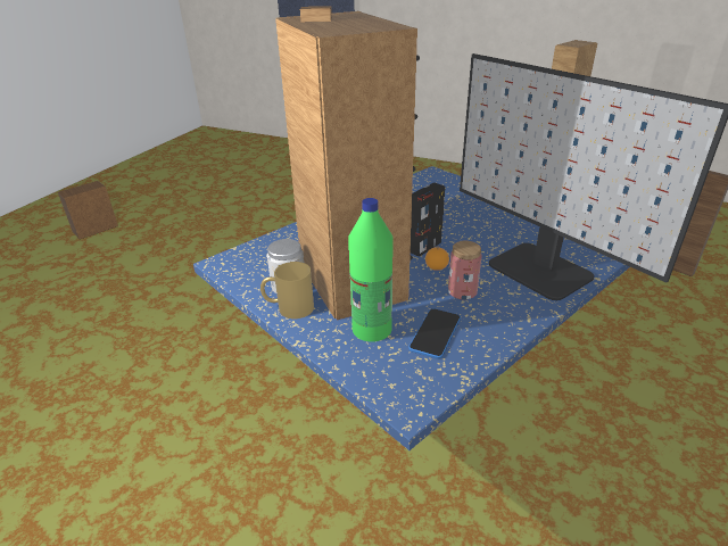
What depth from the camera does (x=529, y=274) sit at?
1.306m

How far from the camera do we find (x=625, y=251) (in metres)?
1.122

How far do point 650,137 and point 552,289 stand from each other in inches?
15.92

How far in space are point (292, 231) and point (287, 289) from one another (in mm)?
423

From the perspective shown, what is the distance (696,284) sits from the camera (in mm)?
2321

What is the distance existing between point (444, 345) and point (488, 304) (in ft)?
0.639

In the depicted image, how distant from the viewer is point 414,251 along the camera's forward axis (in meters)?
1.409

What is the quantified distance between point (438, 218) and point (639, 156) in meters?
0.518

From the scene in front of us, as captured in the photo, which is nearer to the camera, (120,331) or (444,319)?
(444,319)

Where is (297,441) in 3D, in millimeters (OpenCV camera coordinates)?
(-211, 536, 1656)

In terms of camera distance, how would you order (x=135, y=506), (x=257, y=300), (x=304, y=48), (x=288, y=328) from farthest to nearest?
(x=135, y=506), (x=257, y=300), (x=288, y=328), (x=304, y=48)

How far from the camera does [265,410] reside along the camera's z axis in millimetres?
1768

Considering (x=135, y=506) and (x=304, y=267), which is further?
(x=135, y=506)

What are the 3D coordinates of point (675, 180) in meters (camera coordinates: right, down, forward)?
(0.588, -0.175, 0.987)

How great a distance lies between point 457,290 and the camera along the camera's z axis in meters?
1.225

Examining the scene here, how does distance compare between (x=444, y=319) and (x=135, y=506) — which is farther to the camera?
(x=135, y=506)

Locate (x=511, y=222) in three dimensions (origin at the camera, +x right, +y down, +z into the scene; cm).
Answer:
(44.0, -15.1, 155.8)

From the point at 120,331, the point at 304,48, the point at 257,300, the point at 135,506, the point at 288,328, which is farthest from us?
the point at 120,331

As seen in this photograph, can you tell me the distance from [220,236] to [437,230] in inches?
65.74

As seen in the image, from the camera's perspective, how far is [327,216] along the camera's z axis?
105.1 cm

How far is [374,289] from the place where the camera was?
41.21 inches

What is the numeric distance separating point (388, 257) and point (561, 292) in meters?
0.479

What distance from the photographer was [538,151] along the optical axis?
120.8 centimetres
